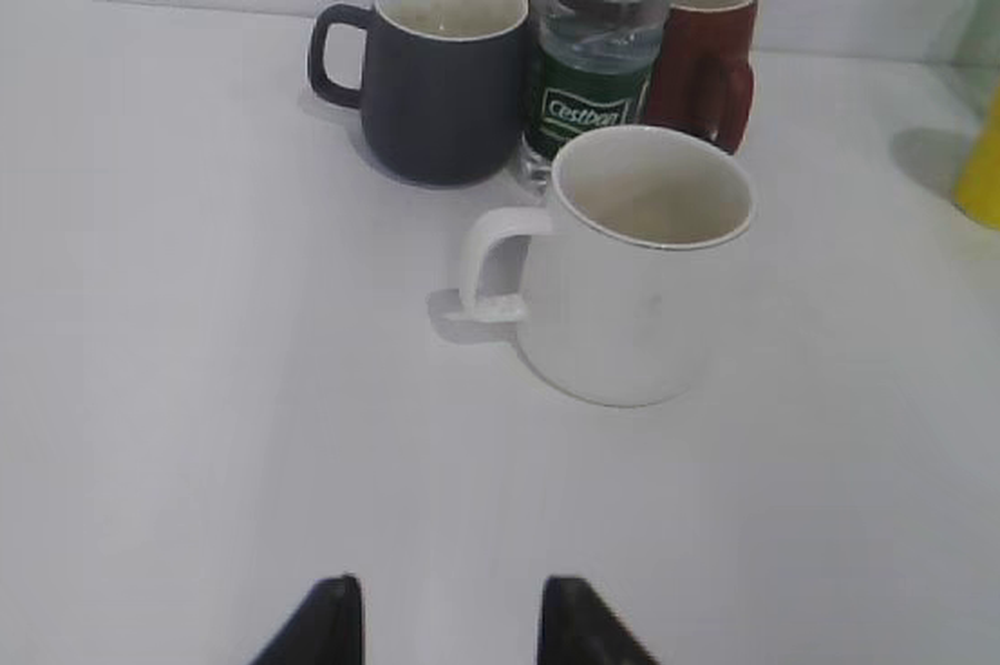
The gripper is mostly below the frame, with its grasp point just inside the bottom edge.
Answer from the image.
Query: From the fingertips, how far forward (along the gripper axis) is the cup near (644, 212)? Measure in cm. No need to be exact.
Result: 30 cm
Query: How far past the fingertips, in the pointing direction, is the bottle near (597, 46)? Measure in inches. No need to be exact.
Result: 14 in
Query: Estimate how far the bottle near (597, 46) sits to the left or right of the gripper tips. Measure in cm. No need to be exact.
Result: Right: 7 cm
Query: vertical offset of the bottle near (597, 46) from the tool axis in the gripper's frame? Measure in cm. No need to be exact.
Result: Up: 8 cm
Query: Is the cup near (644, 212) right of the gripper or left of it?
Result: Right
